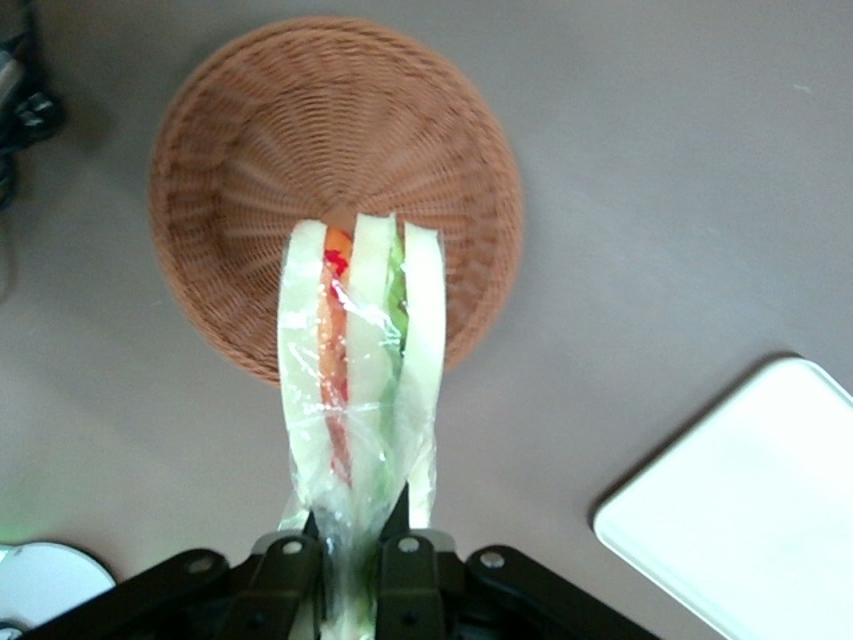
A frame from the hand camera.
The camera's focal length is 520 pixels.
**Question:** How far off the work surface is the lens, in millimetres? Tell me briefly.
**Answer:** The camera is at 454 mm.

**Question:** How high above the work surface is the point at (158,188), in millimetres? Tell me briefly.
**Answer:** It's 49 mm up.

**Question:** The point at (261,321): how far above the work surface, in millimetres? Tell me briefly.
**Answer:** Its height is 24 mm.

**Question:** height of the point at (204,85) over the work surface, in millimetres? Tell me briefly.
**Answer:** Its height is 52 mm.

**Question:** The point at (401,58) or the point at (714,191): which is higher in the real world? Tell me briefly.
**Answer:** The point at (401,58) is higher.

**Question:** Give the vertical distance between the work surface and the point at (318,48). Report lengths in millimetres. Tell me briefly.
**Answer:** Its height is 42 mm.

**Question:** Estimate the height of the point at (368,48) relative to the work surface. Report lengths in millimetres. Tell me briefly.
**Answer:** Its height is 45 mm.

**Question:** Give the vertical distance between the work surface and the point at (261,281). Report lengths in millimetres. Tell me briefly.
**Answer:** Its height is 16 mm.

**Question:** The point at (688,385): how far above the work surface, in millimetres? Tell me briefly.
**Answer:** Its height is 0 mm.

